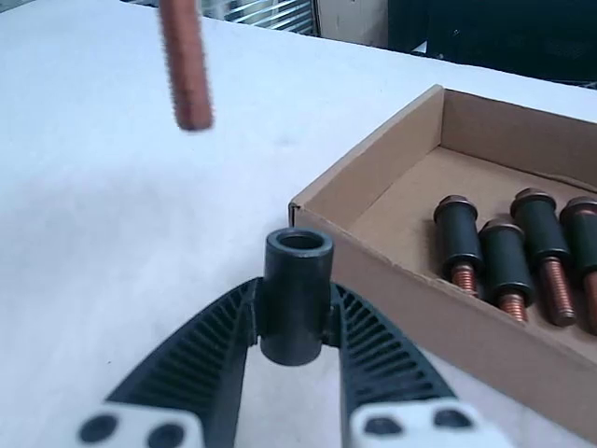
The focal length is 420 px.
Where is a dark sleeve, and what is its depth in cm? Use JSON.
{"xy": [297, 281], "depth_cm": 11.4}
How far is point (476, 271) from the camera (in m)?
0.200
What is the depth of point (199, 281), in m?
0.217
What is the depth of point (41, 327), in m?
0.193
